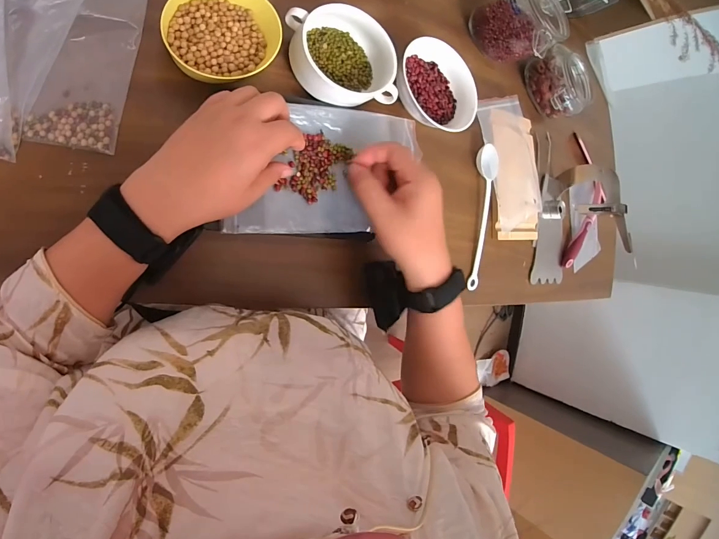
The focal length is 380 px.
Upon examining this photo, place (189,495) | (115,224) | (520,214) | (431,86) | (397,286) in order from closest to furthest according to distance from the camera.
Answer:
(189,495) → (115,224) → (397,286) → (431,86) → (520,214)

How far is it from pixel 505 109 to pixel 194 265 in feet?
1.597

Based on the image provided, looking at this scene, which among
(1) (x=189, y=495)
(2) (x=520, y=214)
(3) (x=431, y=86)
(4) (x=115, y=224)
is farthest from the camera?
(2) (x=520, y=214)

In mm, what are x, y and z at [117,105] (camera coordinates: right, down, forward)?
(-220, -159, 278)

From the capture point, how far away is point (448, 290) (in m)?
0.365

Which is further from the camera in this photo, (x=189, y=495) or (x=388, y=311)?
(x=388, y=311)

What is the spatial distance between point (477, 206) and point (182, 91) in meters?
0.412

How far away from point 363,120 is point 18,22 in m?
0.355

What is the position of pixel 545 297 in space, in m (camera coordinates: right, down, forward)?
(0.361, 0.055, 0.655)

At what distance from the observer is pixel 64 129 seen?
25.1 centimetres

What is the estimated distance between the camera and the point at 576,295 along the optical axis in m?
0.706

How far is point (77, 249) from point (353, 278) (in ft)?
0.979

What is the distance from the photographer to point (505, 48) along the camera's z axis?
487 millimetres

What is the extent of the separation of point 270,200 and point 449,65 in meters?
0.300

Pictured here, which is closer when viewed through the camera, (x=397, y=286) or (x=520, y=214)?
(x=397, y=286)

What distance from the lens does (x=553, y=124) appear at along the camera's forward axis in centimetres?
63.4

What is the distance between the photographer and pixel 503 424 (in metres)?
0.870

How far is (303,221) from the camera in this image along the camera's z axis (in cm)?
37.3

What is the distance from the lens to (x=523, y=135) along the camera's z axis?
54.4 cm

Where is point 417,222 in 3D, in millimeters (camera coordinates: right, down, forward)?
(55, -42, 346)

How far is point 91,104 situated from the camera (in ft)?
0.863

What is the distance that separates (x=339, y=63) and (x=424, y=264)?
23.7 cm

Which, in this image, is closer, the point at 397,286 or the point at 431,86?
the point at 397,286
